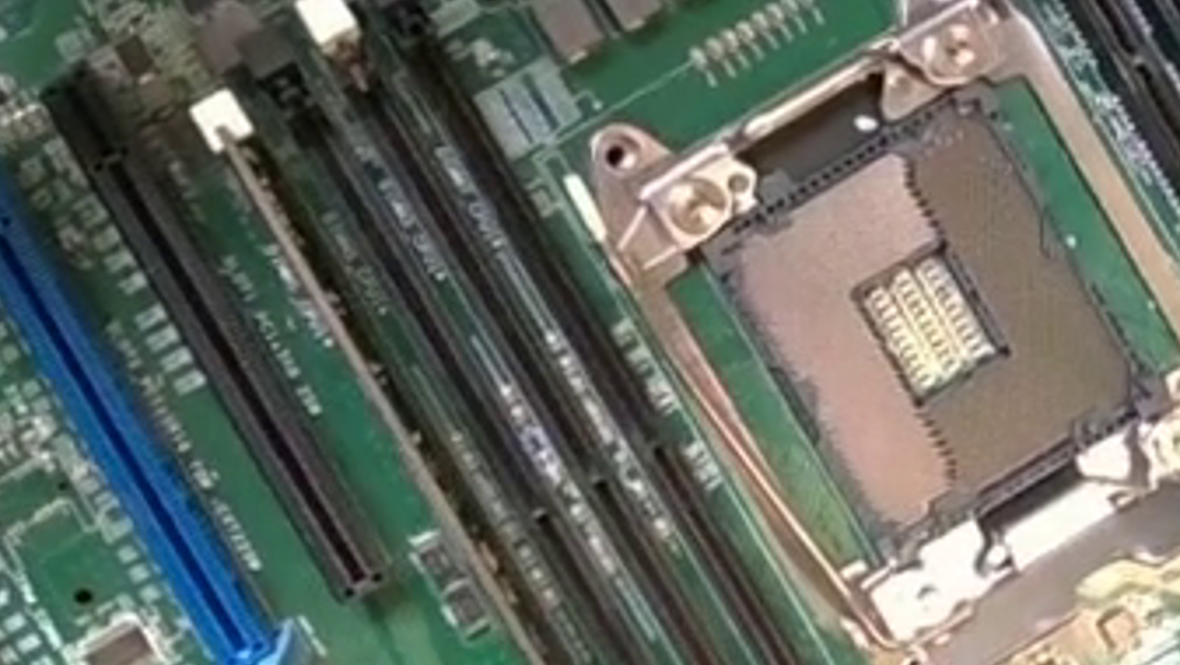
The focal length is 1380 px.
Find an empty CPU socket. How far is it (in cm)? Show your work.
Location: (919, 327)
Edges: (834, 165), (1026, 486)
Apparent size = sqrt((1026 - 834)^2 + (486 - 165)^2) = 374 px
Physical size: about 5.9 cm
Depth = focal length * physical size / apparent size = 1380 * 5.9 / 374 = 21.8 cm
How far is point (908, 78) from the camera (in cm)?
21.6
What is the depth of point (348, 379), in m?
0.22
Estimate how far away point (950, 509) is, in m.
0.21
